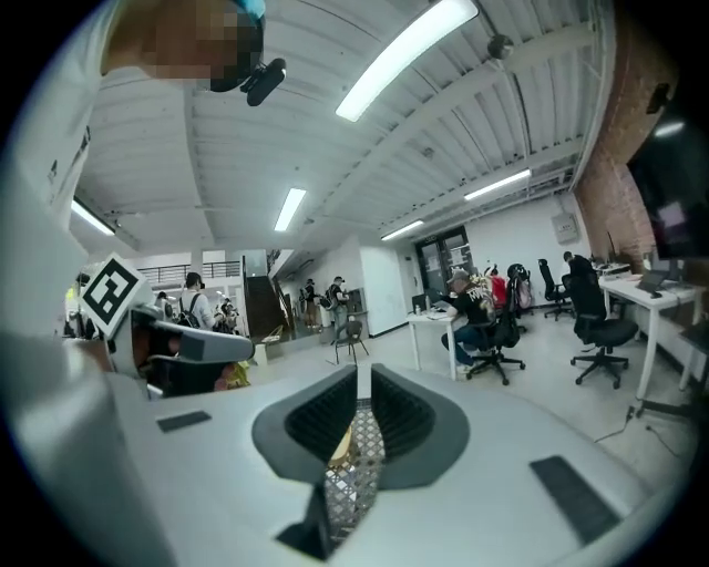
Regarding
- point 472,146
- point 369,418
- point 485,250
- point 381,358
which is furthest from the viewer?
point 485,250

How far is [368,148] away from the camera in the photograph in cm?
174.1

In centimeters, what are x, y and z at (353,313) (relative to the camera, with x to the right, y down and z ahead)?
(-17.9, 80.1, 409.7)

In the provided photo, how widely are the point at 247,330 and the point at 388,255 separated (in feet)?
16.62

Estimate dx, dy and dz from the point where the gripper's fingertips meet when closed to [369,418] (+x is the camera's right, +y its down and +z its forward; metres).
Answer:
(0.041, 0.518, 0.480)

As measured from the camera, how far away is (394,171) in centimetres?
226.0

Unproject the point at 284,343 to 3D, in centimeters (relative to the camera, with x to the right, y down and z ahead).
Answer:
(-184.4, 149.0, 366.7)

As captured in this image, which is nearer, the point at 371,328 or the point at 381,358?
the point at 381,358

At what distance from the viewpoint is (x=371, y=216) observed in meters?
3.72

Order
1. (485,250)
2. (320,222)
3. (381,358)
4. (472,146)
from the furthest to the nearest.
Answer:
(485,250)
(320,222)
(381,358)
(472,146)

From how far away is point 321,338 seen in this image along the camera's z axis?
426.9 centimetres

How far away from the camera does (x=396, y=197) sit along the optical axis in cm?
303.3

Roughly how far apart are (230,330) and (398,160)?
5.14m

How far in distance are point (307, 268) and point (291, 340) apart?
3045 millimetres

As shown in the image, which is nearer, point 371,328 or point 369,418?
point 369,418

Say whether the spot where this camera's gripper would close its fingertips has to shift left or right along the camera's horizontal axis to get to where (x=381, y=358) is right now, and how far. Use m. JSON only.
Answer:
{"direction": "right", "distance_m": 0.361}

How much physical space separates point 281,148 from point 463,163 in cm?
261.8

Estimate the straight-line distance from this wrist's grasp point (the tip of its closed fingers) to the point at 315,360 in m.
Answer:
3.44

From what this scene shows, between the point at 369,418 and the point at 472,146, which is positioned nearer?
the point at 369,418

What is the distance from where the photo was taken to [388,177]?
2404 mm

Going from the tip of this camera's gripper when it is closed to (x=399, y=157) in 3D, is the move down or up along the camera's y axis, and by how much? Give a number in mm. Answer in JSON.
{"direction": "up", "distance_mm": 1765}

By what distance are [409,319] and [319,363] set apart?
6.332ft

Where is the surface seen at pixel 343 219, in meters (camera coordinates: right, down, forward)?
(-0.373, -1.345, 3.490)

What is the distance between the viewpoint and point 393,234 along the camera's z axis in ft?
12.68

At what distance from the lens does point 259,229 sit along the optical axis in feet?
10.50

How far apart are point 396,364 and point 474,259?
3534 mm

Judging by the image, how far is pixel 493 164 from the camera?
203.9 cm
